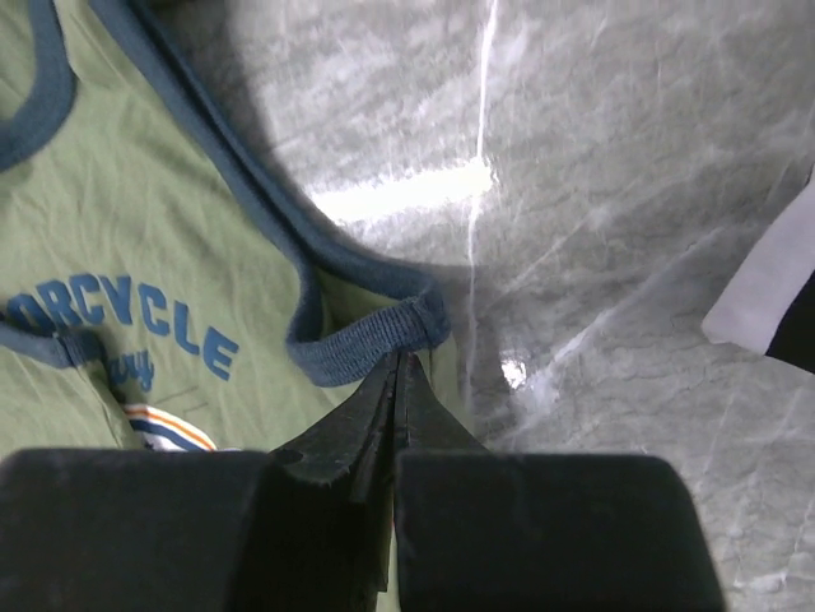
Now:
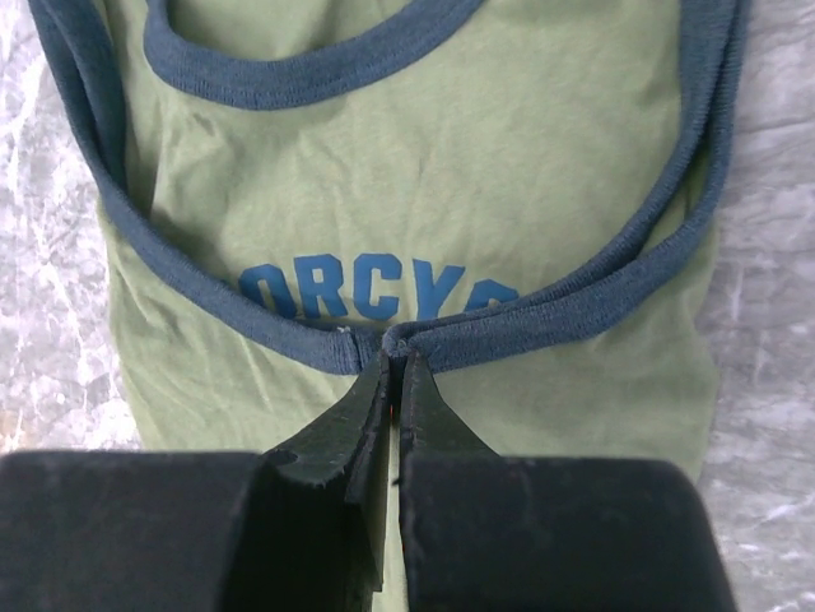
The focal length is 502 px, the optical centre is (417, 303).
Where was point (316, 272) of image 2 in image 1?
[51, 294]
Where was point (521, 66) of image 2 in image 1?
[115, 122]
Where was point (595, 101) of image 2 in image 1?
[163, 140]
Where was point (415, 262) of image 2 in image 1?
[100, 277]
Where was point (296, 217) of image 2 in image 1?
[26, 255]
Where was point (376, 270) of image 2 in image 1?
[82, 287]
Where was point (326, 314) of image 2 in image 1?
[69, 324]
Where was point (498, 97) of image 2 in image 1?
[110, 147]
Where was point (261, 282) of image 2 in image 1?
[21, 307]
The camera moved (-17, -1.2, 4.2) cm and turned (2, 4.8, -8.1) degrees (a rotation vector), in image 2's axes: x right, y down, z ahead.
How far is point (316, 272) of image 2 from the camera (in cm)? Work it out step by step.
Same point in image 1: (51, 294)
Lens distortion: small
Without the rotation = (51, 294) rotated by (-2, -4.8, 8.1) degrees = (-13, 253)
Parallax in x = -13 - 316 = -329 px
Pixels from centre = -13 - 417 = -430 px
Depth = (focal length × move right - pixels from centre × move ahead) / parallax = (502 × (-17) - (-430) × 4.2) / (-329) = (-8534 - (-1806)) / (-329) = -6728 / (-329) = 20.4 cm
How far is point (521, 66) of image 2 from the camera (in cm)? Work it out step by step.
Same point in image 1: (115, 122)
Lens distortion: small
Without the rotation = (115, 122) rotated by (-2, -4.8, 8.1) degrees = (89, 87)
Parallax in x = 89 - 521 = -432 px
Pixels from centre = 89 - 417 = -328 px
Depth = (focal length × move right - pixels from centre × move ahead) / parallax = (502 × (-17) - (-328) × 4.2) / (-432) = (-8534 - (-1377.6)) / (-432) = -7156.4 / (-432) = 16.6 cm
